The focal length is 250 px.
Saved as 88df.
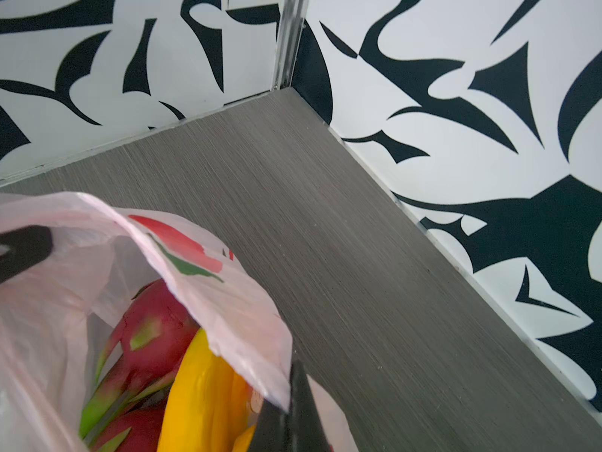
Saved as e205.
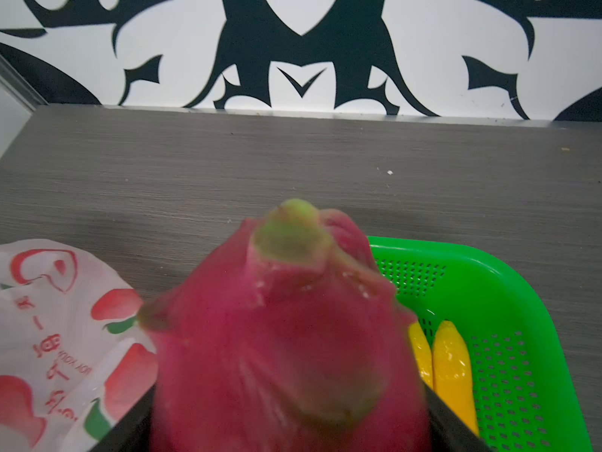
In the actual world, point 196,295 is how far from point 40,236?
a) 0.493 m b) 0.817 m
a)
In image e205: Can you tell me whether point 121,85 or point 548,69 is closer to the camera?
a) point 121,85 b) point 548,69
b)
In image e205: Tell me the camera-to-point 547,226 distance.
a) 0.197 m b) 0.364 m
b)
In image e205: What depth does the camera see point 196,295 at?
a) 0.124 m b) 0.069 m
b)
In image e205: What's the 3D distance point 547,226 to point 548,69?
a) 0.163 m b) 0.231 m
b)
